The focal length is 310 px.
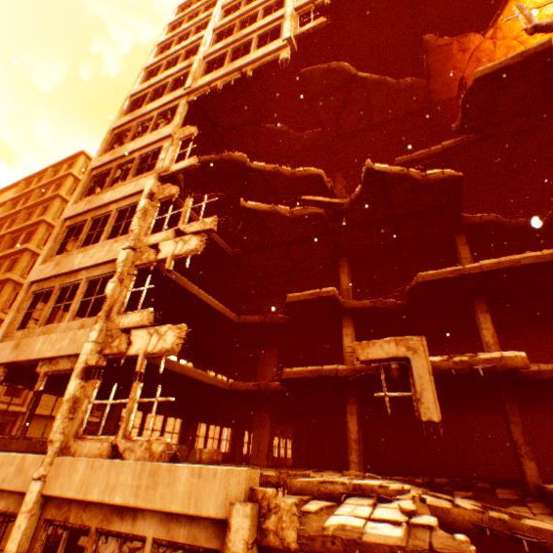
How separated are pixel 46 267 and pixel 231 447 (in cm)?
1553

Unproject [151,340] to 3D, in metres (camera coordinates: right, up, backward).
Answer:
(-3.00, -1.55, -7.69)

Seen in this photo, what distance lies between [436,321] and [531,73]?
9.35 metres

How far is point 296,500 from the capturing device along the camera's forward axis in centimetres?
553

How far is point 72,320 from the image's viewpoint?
31.6 feet

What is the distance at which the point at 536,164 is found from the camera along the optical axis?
13128 mm

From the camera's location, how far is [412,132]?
1545 cm

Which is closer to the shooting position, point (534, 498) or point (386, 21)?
point (534, 498)

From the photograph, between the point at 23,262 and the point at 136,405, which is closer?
the point at 136,405

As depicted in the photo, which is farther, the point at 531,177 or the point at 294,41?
the point at 531,177

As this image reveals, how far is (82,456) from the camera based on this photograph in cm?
688

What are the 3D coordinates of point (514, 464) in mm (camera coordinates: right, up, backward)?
(11201, -8847, -14410)

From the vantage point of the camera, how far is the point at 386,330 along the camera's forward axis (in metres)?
14.7

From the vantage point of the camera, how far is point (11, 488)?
7.17 metres

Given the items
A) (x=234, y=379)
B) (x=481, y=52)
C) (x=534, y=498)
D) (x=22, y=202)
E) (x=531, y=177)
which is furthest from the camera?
(x=22, y=202)

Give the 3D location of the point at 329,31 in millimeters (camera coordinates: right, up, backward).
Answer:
(2541, 11577, -14575)

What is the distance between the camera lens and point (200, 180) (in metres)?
19.2

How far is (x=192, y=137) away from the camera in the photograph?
12325 mm

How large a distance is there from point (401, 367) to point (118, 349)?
6.89m

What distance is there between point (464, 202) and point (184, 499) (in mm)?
16688

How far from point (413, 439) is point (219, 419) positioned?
37.6 feet

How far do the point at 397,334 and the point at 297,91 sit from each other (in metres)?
14.0

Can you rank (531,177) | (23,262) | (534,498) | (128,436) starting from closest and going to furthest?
1. (128,436)
2. (534,498)
3. (531,177)
4. (23,262)
